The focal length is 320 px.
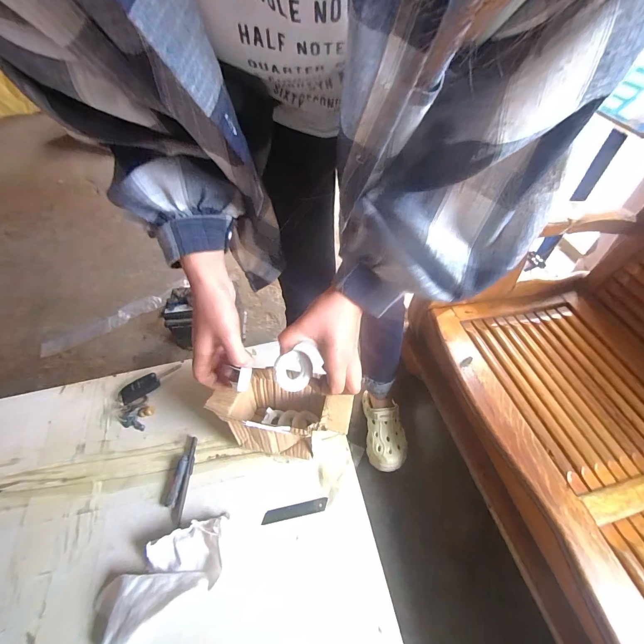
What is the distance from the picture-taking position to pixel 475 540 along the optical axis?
747 mm

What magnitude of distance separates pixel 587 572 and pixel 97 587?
72.8 centimetres

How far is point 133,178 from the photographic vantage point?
12.44 inches

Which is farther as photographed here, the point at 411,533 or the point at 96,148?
the point at 96,148

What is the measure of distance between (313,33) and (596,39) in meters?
0.156

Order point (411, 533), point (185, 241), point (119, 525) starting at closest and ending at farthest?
point (185, 241) → point (119, 525) → point (411, 533)

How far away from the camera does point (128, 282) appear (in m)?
1.374

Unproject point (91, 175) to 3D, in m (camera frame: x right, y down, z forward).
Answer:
(-1.435, -0.913, 2.004)

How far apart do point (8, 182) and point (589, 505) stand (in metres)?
2.847

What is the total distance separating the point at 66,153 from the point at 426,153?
2.616m

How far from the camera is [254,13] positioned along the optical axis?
188 mm

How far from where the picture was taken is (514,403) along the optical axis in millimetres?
707

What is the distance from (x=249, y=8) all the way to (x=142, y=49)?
0.078 metres

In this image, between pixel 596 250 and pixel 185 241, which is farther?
pixel 596 250

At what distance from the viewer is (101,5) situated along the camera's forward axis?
0.181m

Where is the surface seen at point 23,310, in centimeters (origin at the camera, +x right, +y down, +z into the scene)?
(-112.6, -4.3, 121.5)

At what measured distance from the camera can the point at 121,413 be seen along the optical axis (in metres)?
0.572

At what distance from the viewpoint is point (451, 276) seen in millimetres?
313

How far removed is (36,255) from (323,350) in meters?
1.721

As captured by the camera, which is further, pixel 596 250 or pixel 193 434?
pixel 596 250

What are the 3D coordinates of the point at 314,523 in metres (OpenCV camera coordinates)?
(-0.011, 0.294, 0.469)

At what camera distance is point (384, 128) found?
0.211m

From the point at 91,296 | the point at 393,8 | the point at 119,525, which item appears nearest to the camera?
the point at 393,8
